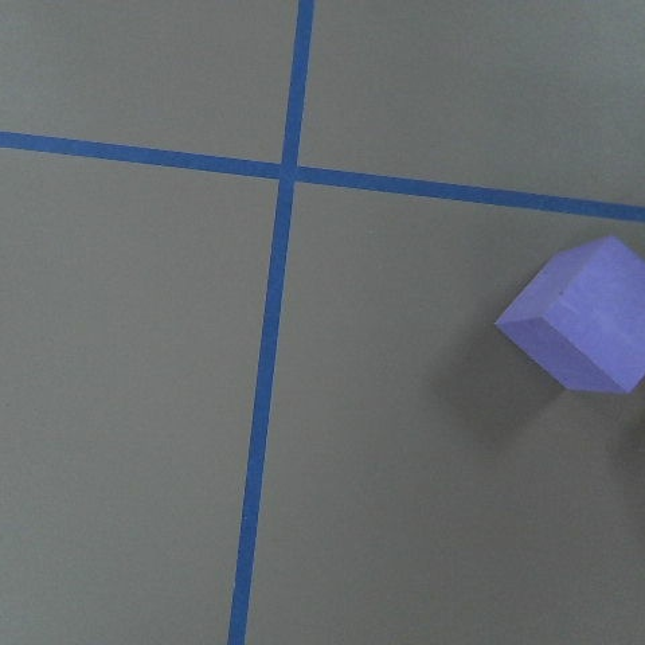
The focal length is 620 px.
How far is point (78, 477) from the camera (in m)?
0.373
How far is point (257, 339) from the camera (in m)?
0.380
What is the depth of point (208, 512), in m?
0.374
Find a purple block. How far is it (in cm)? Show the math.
Location: (593, 316)
Endpoints: (549, 373), (643, 261)
Span in the image = sqrt((643 - 549)^2 + (373 - 261)^2) = 146 px
Actual span: about 8.0 cm
Depth = focal length * actual span / span in the image = 620 * 8.0 / 146 = 34.0 cm
